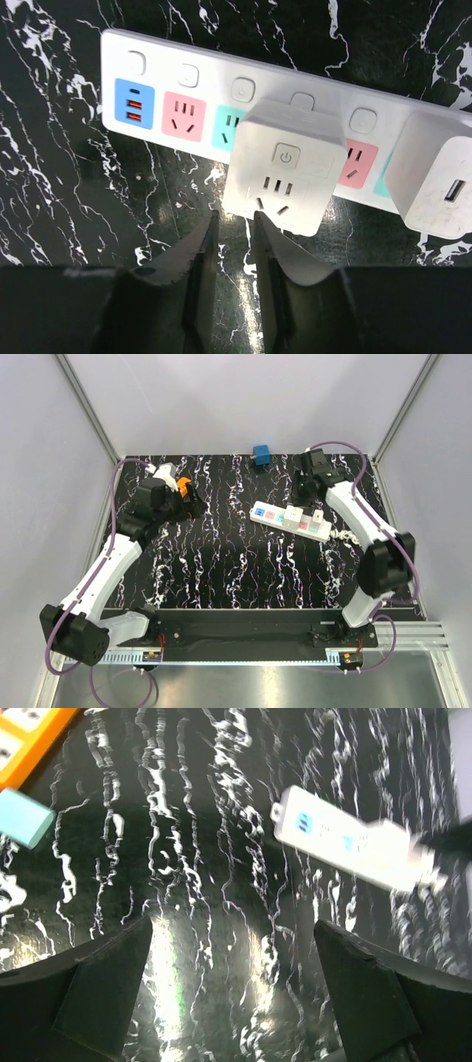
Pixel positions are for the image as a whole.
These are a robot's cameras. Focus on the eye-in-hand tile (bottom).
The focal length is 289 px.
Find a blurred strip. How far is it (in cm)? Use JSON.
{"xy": [347, 844], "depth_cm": 45.8}
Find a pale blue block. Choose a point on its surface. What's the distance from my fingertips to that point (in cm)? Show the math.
Where the fingertips would meet: at (233, 925), depth ≈ 14.9 cm
Pale blue block: at (22, 818), depth ≈ 27.5 cm
Ahead = object depth − fingertip depth = 27.5 − 14.9 = 12.6 cm
Right of the fingertips ≈ -20.6 cm
Down from the fingertips ≈ -8.6 cm
Total distance = √(ahead² + right² + down²) = √(12.6² + (-20.6)² + (-8.6)²) = 25.6 cm
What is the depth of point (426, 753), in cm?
63.2
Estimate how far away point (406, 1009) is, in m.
0.071
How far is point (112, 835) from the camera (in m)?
0.335
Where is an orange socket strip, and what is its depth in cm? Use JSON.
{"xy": [29, 730], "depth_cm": 28.0}
